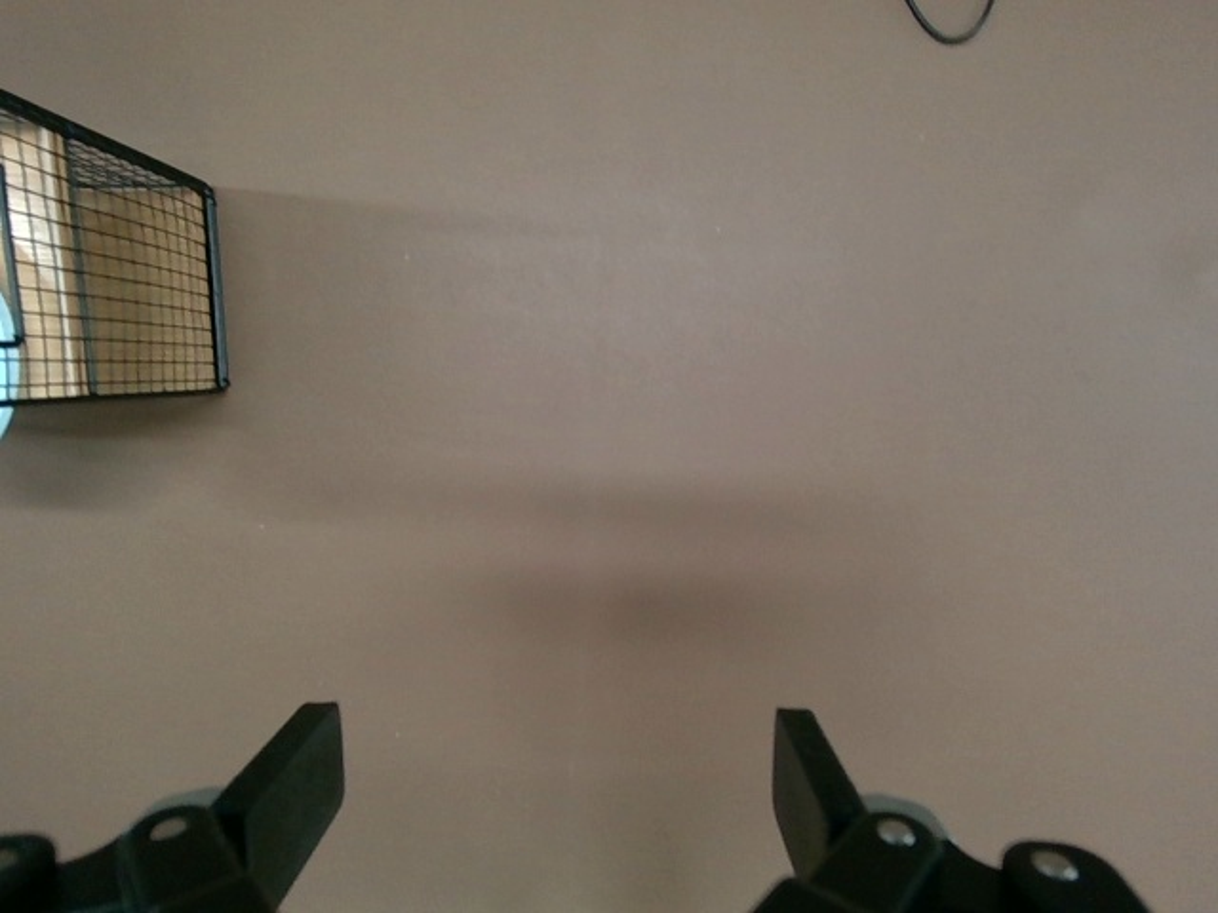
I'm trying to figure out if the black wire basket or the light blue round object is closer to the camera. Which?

light blue round object

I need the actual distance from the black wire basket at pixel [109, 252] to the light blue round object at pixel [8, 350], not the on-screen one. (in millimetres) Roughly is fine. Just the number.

173

